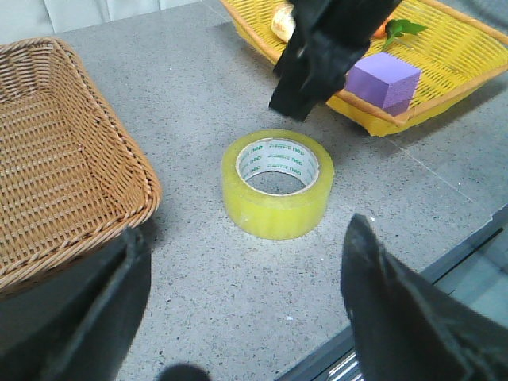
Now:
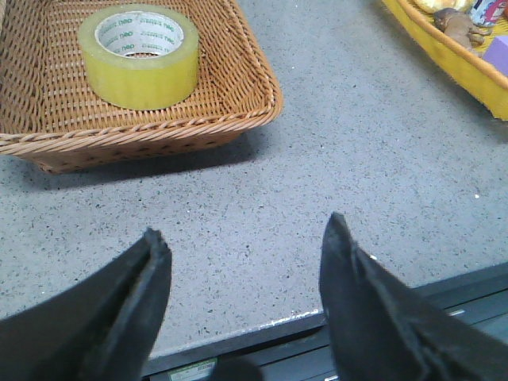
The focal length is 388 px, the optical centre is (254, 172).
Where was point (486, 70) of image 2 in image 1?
[349, 99]
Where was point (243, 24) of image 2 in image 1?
[109, 113]
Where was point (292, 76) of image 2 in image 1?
[178, 144]
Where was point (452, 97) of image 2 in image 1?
[333, 124]
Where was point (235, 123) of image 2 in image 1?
[113, 229]
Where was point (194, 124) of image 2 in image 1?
[67, 245]
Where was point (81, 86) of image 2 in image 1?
out of view
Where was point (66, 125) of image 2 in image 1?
out of view
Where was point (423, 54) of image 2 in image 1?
hidden
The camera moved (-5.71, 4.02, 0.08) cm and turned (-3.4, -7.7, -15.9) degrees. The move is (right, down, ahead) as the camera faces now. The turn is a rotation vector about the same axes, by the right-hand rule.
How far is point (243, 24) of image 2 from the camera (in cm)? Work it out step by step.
Match in image 1: (109, 113)
Lens distortion: small
Corrected for the turn = (109, 113) rotated by (3.4, 7.7, 15.9) degrees = (188, 62)
Parallax in x = 188 - 243 = -55 px
Pixels from centre = 188 - 254 = -66 px
Depth = (focal length · move right - pixels from centre · move ahead) / parallax = (388 · (-5.71) - (-66) · 0.08) / (-55) = (-2215.48 - (-5.28)) / (-55) = -2210.2 / (-55) = 40.2 cm
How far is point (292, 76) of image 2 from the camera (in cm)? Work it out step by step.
Match in image 1: (178, 144)
Lens distortion: small
Corrected for the turn = (178, 144) rotated by (3.4, 7.7, 15.9) degrees = (244, 109)
Parallax in x = 244 - 292 = -48 px
Pixels from centre = 244 - 254 = -10 px
Depth = (focal length · move right - pixels from centre · move ahead) / parallax = (388 · (-5.71) - (-10) · 0.08) / (-48) = (-2215.48 - (-0.8)) / (-48) = -2214.68 / (-48) = 46.1 cm
